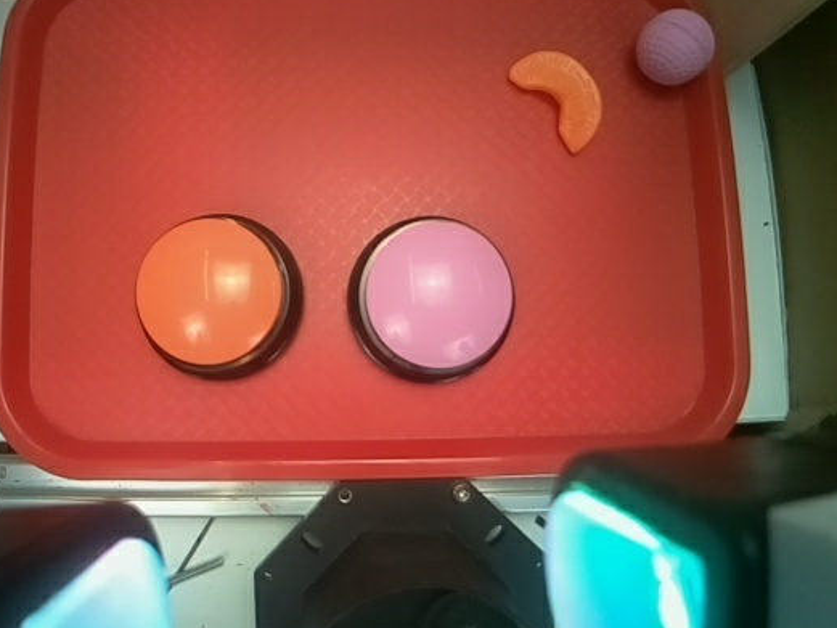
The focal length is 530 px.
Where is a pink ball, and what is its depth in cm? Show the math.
Position in the image: (675, 40)
Endpoints: (647, 75), (702, 19)
Apparent span = √((702 − 647)² + (75 − 19)²) = 78 px
True span ≈ 4.1 cm
Depth = focal length × true span ÷ apparent span = 530 × 4.1 ÷ 78 = 27.9 cm
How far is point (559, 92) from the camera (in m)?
0.287
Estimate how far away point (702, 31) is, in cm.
26.9
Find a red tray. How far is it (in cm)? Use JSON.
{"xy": [326, 97], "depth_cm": 29.3}
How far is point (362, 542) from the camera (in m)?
0.269
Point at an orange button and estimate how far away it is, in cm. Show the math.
Position in the image: (216, 297)
Endpoints: (137, 295), (299, 295)
Apparent span = 299 − 137 = 162 px
True span ≈ 8.1 cm
Depth = focal length × true span ÷ apparent span = 530 × 8.1 ÷ 162 = 26.5 cm
